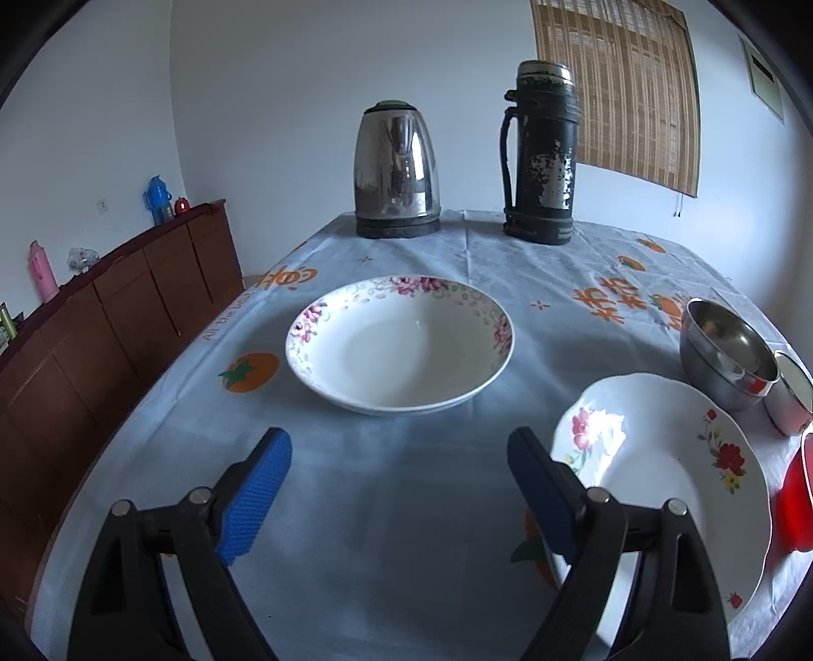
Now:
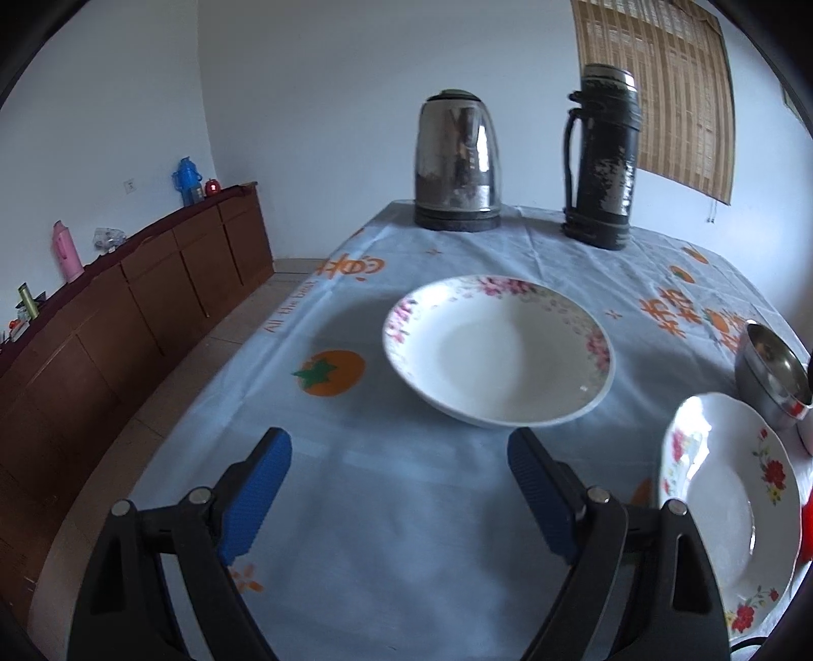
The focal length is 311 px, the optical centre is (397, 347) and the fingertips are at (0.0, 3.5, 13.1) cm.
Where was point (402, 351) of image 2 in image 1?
[306, 349]
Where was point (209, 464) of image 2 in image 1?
[143, 457]
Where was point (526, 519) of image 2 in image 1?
[405, 501]
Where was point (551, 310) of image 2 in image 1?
[462, 304]
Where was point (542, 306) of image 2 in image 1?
[454, 301]
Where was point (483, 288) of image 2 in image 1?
[396, 287]
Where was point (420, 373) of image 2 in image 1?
[320, 369]
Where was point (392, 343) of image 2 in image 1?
[295, 342]
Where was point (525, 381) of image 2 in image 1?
[423, 371]
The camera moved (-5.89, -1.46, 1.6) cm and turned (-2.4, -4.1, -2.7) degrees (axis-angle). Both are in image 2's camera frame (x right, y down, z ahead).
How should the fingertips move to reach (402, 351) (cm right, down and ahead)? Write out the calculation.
Same point in image 1: (306, 349)
Lens distortion: small
Corrected for the turn = (306, 349) rotated by (2.4, 4.1, 2.7) degrees = (330, 332)
Disparity in x = 330 - 402 = -72 px
Pixels from centre = 330 - 397 = -67 px
Depth = (focal length * move right - pixels from centre * move ahead) / disparity = (311 * (-5.89) - (-67) * 1.6) / (-72) = (-1831.79 - (-107.2)) / (-72) = -1724.59 / (-72) = 24.0 cm
Right of the camera = (x - centre x) * depth / focal length = (402 - 397) * 24.0 / 311 = 0.4 cm
Down from the camera = (y - centre y) * depth / focal length = (351 - 347) * 24.0 / 311 = 0.3 cm
From the fingertips = (right, down, depth) - fingertips = (0.4, 0.3, 24.0) - (0.0, 3.5, 13.1) = (0.4, -3.2, 10.9) cm
Between the fingers? no
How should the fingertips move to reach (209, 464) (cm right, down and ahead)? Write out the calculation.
Same point in image 1: (143, 457)
Lens distortion: too large to triangulate
Depth ~ 17.7 cm
Right of the camera ~ -13.1 cm
Down from the camera ~ 8.1 cm
From the fingertips = (right, down, depth) - fingertips = (-13.1, 8.1, 17.7) - (0.0, 3.5, 13.1) = (-13.1, 4.6, 4.6) cm
Between the fingers? no
